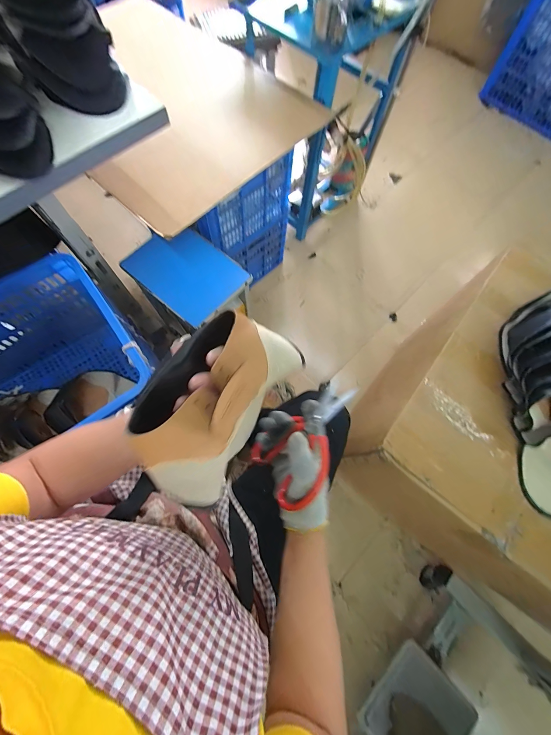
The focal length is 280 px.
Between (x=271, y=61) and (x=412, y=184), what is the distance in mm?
914

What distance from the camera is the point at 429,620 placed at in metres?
0.897

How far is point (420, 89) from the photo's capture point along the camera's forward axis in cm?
170.2

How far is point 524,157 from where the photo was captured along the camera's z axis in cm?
170.6

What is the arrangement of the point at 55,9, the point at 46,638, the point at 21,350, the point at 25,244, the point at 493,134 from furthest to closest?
the point at 493,134 → the point at 25,244 → the point at 21,350 → the point at 55,9 → the point at 46,638

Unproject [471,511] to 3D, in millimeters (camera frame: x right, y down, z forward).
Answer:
(336, 246, 487)

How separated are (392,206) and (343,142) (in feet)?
2.077

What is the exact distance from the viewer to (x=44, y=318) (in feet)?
2.552

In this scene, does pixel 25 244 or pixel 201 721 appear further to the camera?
pixel 25 244

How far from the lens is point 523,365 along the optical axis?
508mm

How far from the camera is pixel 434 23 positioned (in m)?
1.798

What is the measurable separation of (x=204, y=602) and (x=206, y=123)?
104.8 centimetres

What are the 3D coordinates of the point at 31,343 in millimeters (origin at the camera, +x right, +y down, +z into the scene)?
(-707, -69, 824)

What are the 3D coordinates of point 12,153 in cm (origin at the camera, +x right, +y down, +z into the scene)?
(-44.9, -36.5, 48.4)

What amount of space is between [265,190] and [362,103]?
0.679m

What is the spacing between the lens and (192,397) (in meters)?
0.238

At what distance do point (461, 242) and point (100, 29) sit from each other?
5.133 ft

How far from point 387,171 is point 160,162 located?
4.577 ft

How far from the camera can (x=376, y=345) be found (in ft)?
4.102

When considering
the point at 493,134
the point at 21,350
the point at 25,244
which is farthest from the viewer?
the point at 493,134

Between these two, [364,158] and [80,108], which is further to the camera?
[364,158]

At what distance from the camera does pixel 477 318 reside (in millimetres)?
601

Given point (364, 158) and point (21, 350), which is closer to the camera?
point (21, 350)
